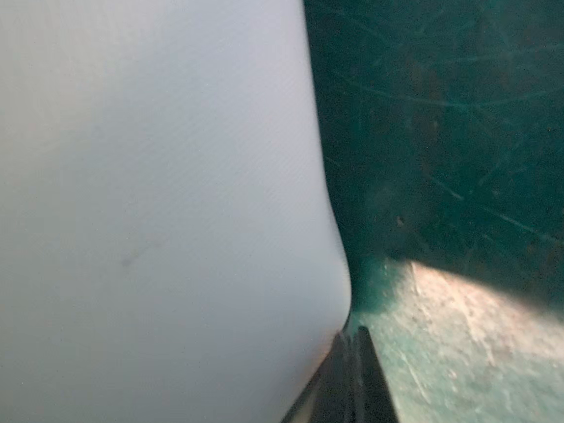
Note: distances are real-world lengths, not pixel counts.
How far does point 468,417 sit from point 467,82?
4.25 inches

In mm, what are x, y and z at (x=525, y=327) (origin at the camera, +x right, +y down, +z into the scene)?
(66, 30, 84)

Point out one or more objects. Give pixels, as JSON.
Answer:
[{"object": "white shell", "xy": [75, 143]}]

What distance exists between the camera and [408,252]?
0.329 ft

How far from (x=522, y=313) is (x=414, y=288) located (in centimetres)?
3.1

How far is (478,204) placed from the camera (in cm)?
7.8

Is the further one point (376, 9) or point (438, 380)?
point (438, 380)

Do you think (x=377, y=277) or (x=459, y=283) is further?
(x=377, y=277)

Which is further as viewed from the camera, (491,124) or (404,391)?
(404,391)

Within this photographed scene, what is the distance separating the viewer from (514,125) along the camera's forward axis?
0.209 feet

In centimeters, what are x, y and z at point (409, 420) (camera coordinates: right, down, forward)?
(5.2, 7.8, 13.8)

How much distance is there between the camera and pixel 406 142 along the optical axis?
8.4 centimetres

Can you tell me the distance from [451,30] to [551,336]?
78 mm

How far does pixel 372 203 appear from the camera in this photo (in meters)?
0.10

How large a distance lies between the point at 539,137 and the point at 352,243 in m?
0.07

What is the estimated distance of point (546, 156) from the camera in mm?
62

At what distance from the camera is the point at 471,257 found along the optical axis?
0.09 metres

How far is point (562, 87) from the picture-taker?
54mm
